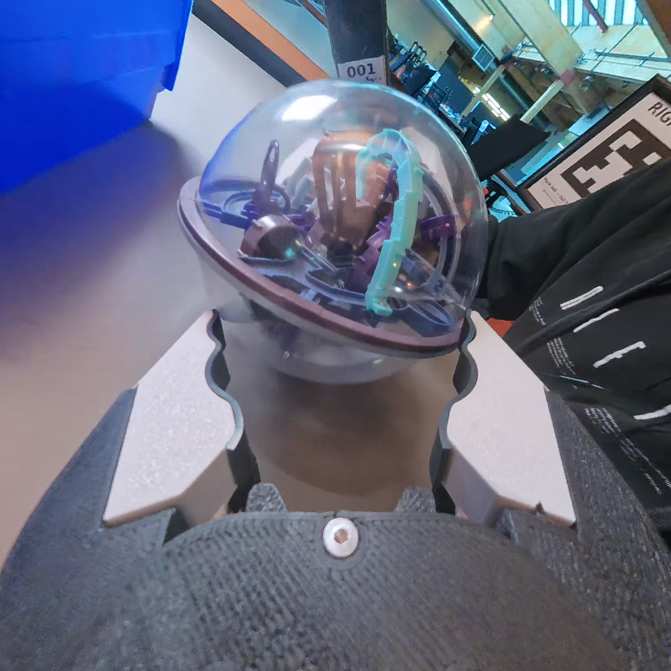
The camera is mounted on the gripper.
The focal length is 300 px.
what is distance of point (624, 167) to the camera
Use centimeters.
About 63.4 centimeters.
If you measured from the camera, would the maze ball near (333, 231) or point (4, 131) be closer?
the maze ball near (333, 231)
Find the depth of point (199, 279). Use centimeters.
Looks like 21.0 centimeters.
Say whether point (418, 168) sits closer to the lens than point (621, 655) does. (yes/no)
no
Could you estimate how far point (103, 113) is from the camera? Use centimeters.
Roughly 21.3 centimeters.
